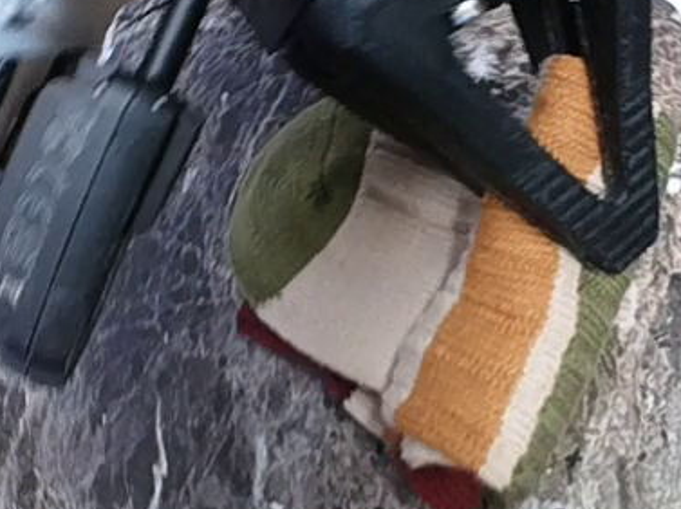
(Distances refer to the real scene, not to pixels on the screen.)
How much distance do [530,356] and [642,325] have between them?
1.62 inches

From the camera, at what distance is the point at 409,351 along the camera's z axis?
0.124 meters

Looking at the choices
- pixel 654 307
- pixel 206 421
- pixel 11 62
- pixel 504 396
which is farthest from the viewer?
pixel 206 421

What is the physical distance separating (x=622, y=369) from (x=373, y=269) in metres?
0.063

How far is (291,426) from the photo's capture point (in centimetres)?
15.4

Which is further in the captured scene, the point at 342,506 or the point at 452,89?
the point at 342,506

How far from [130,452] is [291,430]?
0.053 metres

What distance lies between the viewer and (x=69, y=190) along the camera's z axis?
8.2 centimetres

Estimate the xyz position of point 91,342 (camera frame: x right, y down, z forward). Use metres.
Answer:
(-0.080, 0.028, 0.188)

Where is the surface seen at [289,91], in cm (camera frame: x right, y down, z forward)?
(-1.7, -5.2, 19.3)

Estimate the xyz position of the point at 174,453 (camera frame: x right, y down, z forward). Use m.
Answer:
(-0.047, 0.055, 0.163)

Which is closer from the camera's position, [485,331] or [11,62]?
[11,62]

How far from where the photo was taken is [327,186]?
0.502ft

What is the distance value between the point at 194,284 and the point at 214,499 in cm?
6.2

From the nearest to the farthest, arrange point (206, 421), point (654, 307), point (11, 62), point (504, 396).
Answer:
point (11, 62) → point (504, 396) → point (654, 307) → point (206, 421)

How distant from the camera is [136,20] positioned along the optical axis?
9.50 inches

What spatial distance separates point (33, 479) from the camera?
179 mm

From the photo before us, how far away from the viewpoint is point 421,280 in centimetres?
14.2

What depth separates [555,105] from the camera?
11.1 centimetres

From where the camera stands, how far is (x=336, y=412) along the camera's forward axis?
0.151 meters

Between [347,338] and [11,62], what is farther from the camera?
[347,338]

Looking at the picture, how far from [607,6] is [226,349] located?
0.128m
